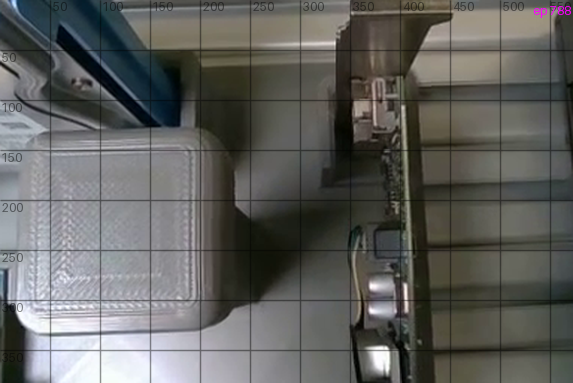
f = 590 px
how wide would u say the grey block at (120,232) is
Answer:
around 3.0 cm
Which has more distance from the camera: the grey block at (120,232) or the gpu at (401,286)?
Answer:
the gpu
